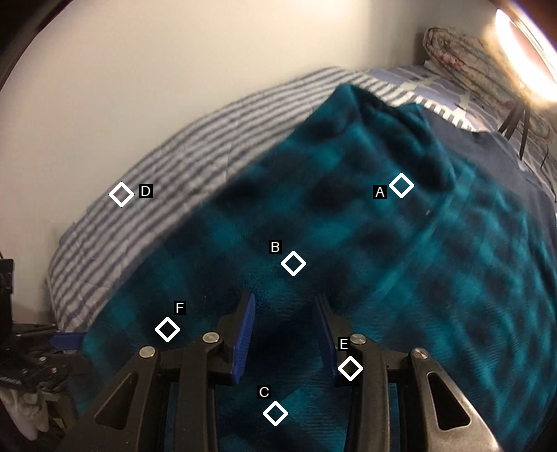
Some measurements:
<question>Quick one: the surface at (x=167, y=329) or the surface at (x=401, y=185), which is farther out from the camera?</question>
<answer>I think the surface at (x=401, y=185).</answer>
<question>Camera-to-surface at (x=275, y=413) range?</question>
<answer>97 mm from the camera.</answer>
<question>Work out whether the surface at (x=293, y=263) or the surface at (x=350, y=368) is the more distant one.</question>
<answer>Probably the surface at (x=293, y=263).</answer>
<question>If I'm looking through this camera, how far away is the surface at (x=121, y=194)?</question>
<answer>The depth is 230 mm.</answer>
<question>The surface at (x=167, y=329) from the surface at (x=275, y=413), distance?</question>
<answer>Estimated: 92 mm.</answer>
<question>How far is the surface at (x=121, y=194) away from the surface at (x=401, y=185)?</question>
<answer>Best guess: 338 mm.</answer>
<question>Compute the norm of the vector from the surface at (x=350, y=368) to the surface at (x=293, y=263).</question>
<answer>The distance is about 85 mm.</answer>
